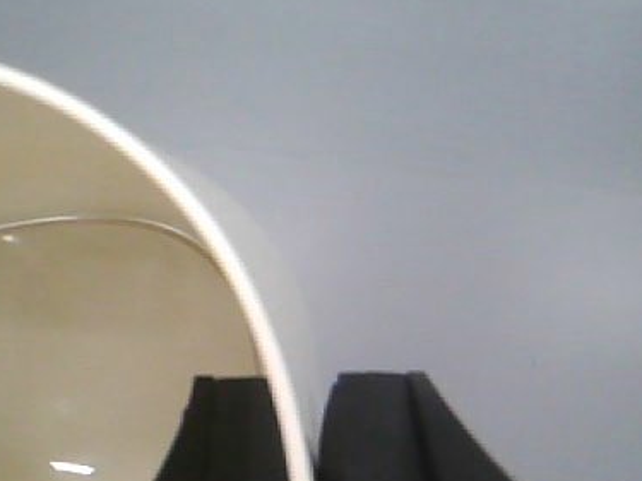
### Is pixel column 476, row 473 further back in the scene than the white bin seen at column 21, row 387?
no

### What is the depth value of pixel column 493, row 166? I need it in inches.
56.1 in from the camera.

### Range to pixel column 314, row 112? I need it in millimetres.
Depth: 1491 mm.

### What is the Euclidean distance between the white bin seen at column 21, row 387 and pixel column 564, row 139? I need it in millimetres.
Around 1388 mm, point to point.

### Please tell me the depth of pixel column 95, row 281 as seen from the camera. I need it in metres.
Maybe 0.169 m.

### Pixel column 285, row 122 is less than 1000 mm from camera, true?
no

